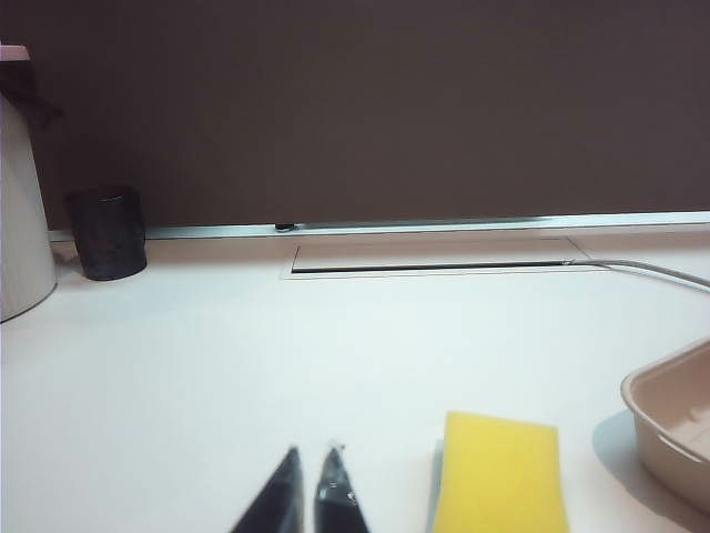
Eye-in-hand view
1. How far are the pincers' tips from the cleaning sponge at (499, 472)? Reply in plain English.
The Euclidean distance from the gripper fingertips to the cleaning sponge at (499, 472) is 20.9 cm.
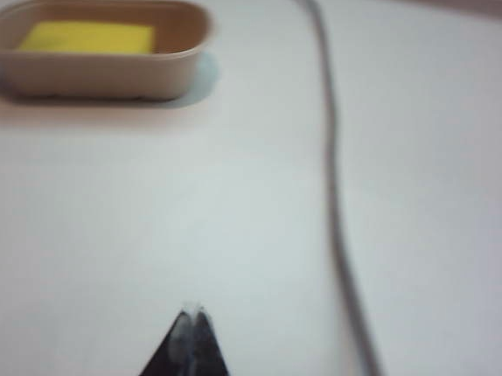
2. How far are the pincers' tips from the cleaning sponge at (87, 38)? Reply in plain English.
The Euclidean distance from the gripper fingertips to the cleaning sponge at (87, 38) is 31.7 cm.
